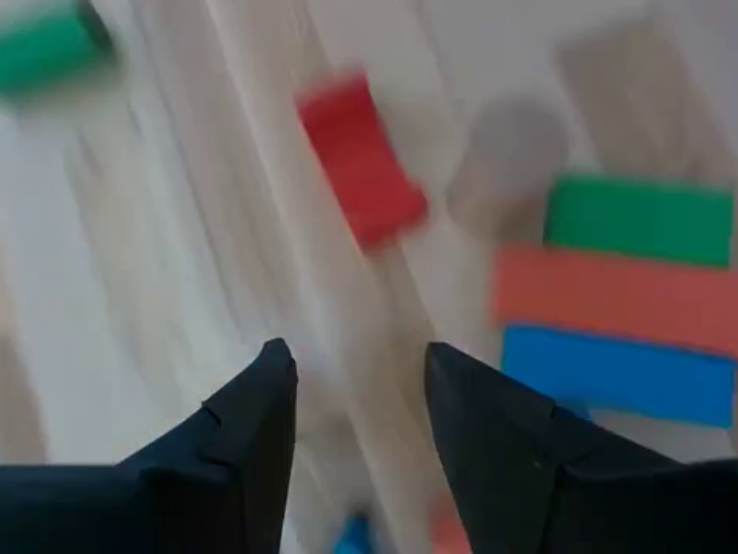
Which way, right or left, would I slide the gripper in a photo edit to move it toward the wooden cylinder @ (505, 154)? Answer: Right
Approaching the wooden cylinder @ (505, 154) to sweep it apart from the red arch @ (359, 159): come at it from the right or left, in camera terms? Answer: Left
